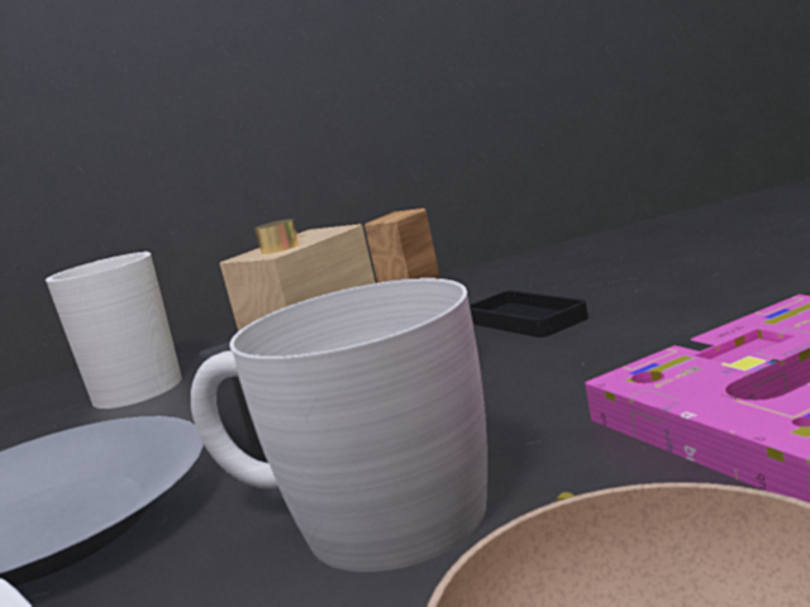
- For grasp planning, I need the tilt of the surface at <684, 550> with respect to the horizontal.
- 69°
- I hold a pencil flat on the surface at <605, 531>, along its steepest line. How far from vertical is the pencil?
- 10°
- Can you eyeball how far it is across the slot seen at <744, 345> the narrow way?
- 2.1 cm
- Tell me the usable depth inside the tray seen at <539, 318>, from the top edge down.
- 0.9 cm
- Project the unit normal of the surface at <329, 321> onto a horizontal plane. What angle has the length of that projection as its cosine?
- 1°
